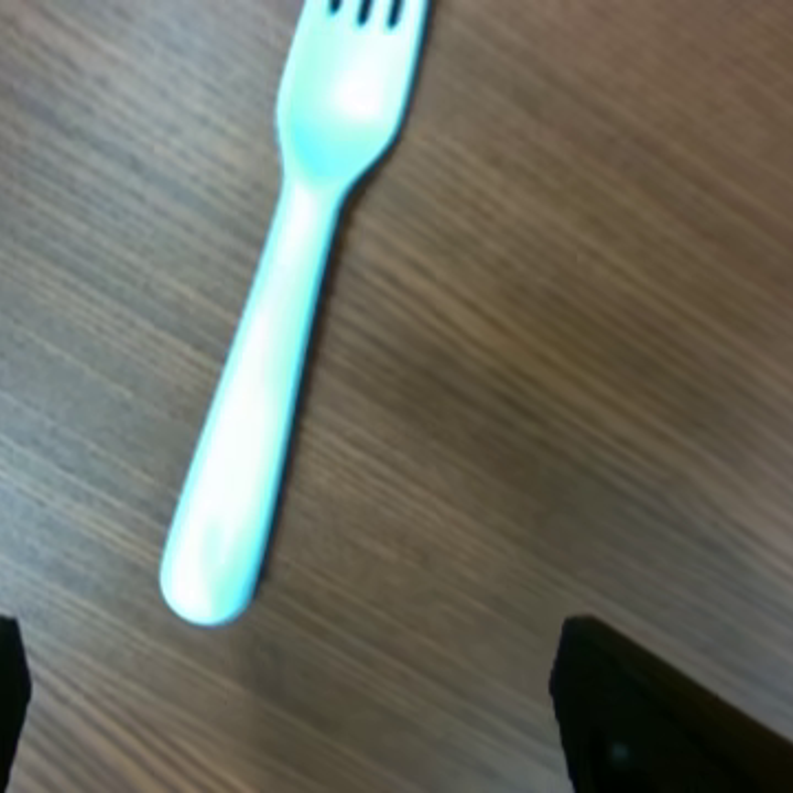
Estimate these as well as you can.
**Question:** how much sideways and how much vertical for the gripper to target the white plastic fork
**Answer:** right 1.1 centimetres, up 6.6 centimetres

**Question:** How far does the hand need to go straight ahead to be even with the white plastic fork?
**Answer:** 8.7 centimetres

